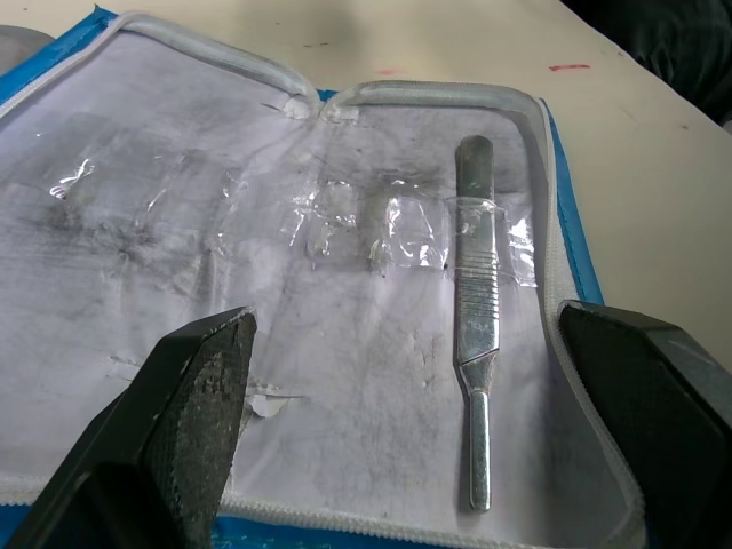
> Locate the pack and estimate the distance from the camera (centimetres).
<366, 378>, 9.4 centimetres
> Not the pixel distance, the real one: how far is point <215, 192> from point <283, 396>?
A string stretched from point <215, 192> to point <283, 396> would measure 6.5 centimetres.
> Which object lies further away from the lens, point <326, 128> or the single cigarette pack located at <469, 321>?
I can't see the single cigarette pack here.
